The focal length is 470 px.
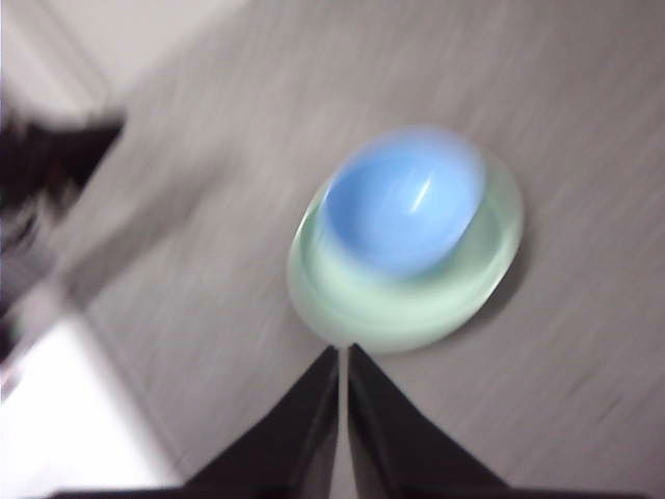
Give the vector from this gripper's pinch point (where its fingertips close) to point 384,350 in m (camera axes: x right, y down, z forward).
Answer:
(0.035, 0.055, 0.263)

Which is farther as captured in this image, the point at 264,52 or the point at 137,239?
the point at 264,52

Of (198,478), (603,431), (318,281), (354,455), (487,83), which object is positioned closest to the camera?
(198,478)

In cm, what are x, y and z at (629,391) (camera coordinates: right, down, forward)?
(19.6, 9.8, 32.1)

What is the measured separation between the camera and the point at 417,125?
52.9 cm

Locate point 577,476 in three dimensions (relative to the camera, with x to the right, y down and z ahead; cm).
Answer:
(15.2, 14.7, 30.1)

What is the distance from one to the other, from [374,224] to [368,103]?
0.652 ft

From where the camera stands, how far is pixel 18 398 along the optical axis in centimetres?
45.7

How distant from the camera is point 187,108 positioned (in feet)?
2.19

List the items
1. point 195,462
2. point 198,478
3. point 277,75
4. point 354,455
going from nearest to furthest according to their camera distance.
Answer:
point 198,478, point 354,455, point 195,462, point 277,75

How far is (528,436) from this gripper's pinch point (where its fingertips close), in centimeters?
25.7

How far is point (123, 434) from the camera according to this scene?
1.332 ft

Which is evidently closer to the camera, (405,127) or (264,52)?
(405,127)

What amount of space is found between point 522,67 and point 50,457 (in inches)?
24.27

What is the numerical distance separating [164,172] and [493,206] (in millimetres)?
408

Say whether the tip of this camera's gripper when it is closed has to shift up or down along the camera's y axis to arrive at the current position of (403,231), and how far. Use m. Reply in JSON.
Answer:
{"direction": "up", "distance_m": 0.045}

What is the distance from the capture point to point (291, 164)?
54.5 centimetres

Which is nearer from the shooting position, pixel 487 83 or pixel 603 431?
pixel 603 431

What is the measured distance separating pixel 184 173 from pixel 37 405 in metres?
0.30

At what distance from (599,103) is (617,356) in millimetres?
271

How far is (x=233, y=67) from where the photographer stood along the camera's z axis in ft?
2.29

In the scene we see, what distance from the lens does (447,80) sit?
21.91 inches

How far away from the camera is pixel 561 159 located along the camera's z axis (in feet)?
1.47

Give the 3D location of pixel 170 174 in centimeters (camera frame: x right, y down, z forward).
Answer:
(-21.5, -9.4, 59.5)

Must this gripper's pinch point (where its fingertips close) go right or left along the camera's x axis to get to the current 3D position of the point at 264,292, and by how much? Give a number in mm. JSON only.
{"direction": "left", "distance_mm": 75}

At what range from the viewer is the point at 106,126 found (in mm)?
450

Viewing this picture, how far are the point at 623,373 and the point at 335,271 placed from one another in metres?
0.24
